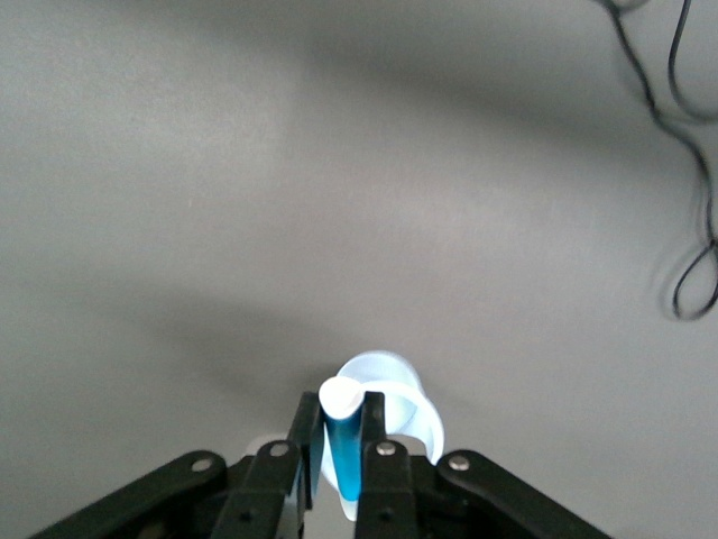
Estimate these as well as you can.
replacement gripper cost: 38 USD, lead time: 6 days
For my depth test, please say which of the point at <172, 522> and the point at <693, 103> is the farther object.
The point at <693, 103>
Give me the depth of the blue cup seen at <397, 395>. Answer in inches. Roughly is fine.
Approximately 13 inches
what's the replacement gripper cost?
The replacement gripper costs 38 USD.
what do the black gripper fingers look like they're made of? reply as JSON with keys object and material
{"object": "gripper fingers", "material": "plastic"}
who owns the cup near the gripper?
can't tell from the photo
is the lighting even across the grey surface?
No, it's uneven, with brighter patches and soft shadows.
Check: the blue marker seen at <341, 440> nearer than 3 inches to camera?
No
